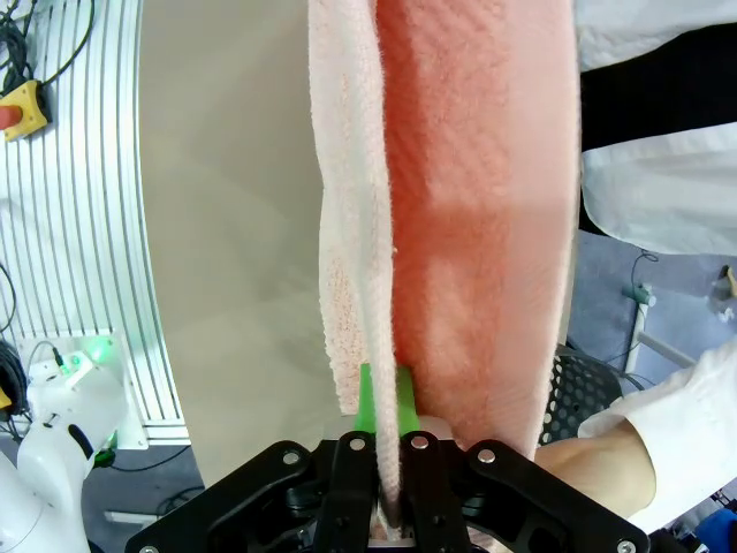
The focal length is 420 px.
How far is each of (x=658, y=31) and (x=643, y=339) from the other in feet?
5.93

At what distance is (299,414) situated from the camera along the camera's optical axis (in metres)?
0.57

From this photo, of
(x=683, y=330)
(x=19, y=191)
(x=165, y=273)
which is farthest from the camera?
(x=683, y=330)

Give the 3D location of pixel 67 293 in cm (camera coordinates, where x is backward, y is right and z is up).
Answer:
(-58.0, -51.9, -1.4)

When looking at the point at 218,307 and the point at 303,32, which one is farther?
the point at 218,307

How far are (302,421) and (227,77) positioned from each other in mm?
467

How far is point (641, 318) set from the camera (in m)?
1.75

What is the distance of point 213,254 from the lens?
1.588 ft

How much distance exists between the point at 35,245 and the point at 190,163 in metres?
0.38

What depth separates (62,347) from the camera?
590mm

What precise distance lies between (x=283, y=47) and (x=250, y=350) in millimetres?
383

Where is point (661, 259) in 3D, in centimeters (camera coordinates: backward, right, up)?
(-171.4, 144.5, 12.4)

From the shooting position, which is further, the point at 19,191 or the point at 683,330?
the point at 683,330

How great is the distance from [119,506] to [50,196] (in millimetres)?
1731

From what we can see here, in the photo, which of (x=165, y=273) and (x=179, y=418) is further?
(x=179, y=418)

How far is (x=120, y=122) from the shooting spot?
53.0 centimetres

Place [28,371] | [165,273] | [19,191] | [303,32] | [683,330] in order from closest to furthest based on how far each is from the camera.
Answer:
[303,32] < [165,273] < [19,191] < [28,371] < [683,330]

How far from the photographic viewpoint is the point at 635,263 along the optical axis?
168.6 cm

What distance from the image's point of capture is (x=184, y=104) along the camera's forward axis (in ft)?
1.40

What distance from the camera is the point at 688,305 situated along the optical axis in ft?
6.05

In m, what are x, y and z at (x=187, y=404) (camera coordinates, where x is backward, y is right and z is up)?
(-0.533, -0.259, -0.170)

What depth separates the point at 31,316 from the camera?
57.4 centimetres

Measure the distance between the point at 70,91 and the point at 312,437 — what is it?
0.68 meters
